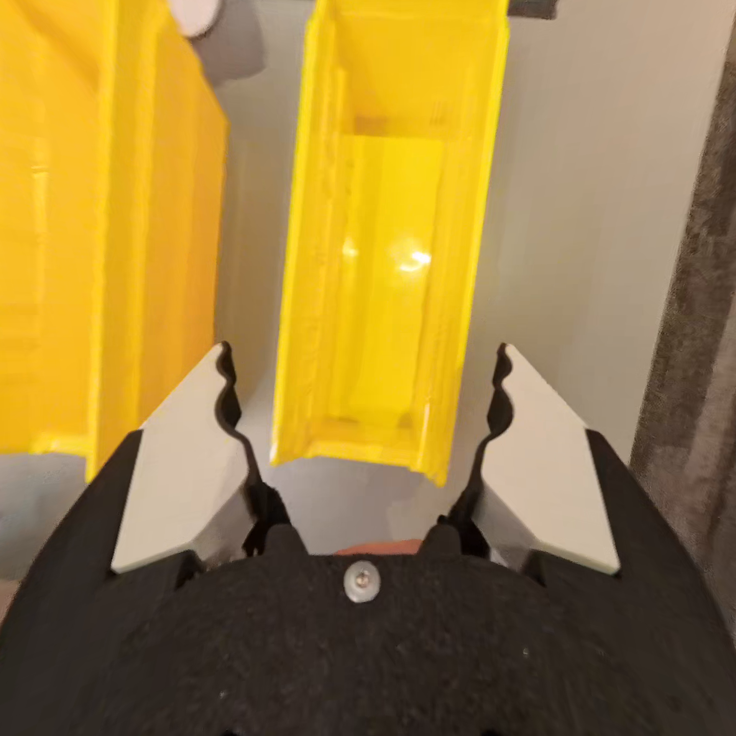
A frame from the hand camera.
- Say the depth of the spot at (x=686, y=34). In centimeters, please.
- 24.2 centimeters
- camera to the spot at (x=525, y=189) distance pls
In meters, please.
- 0.260 meters
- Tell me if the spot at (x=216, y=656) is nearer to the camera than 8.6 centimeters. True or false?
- true
